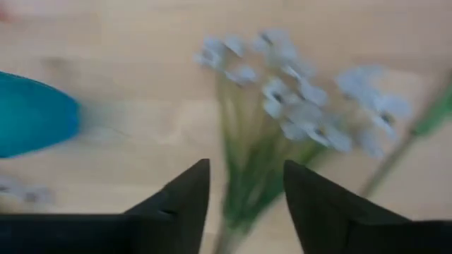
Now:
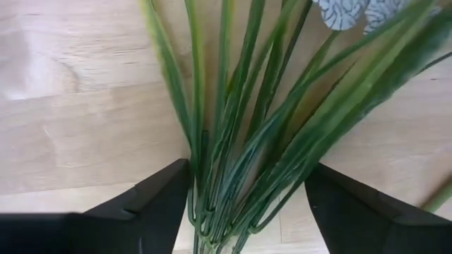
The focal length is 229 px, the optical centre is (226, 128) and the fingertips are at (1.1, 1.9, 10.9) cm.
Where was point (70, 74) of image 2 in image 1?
[187, 137]
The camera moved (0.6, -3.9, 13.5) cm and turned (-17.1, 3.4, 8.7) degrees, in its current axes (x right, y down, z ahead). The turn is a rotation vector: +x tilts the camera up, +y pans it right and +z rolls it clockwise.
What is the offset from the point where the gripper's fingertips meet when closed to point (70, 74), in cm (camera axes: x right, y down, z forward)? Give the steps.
Match in image 1: (187, 137)
Lens distortion: small
Without the rotation = (187, 137) rotated by (17.1, -3.4, -8.7) degrees = (168, 74)
Disparity in x = 168 - 70 = 98 px
Pixels from centre = 168 - 226 = -58 px
Depth = (focal length * move right - pixels from centre * move ahead) / disparity = (229 * 0.6 - (-58) * 13.5) / 98 = (137.4 - (-783)) / 98 = 920.4 / 98 = 9.4 cm
Right of the camera = (x - centre x) * depth / focal length = (70 - 226) * 9.4 / 229 = -6.4 cm
Down from the camera = (y - centre y) * depth / focal length = (74 - 128) * 9.4 / 229 = -2.2 cm
Offset = (right, down, depth) - fingertips = (-6.4, -2.2, 9.4) - (1.1, 1.9, 10.9) = (-7.5, -4.1, -1.5) cm
Between the fingers? no
